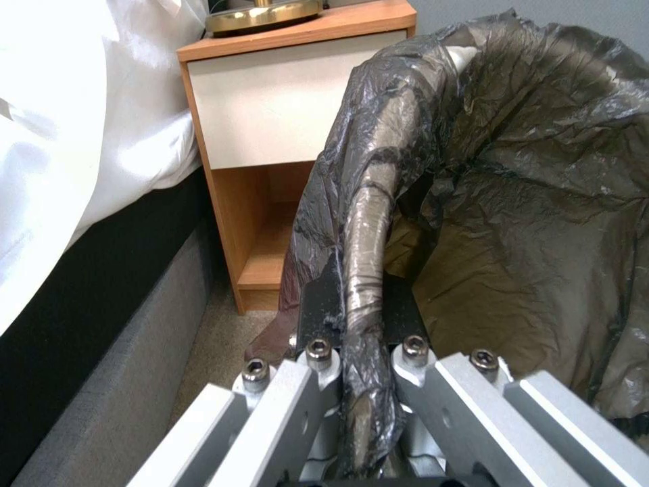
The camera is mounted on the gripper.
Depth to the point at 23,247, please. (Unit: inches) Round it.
It's roughly 11 inches from the lens.
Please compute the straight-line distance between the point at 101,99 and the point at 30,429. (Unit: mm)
Approximately 274 millimeters.
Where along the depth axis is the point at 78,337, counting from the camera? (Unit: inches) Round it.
Maybe 16 inches.
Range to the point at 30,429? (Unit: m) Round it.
It's roughly 0.35 meters from the lens.
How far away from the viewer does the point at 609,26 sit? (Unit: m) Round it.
0.72 meters or so.
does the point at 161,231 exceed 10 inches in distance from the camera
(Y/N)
Y
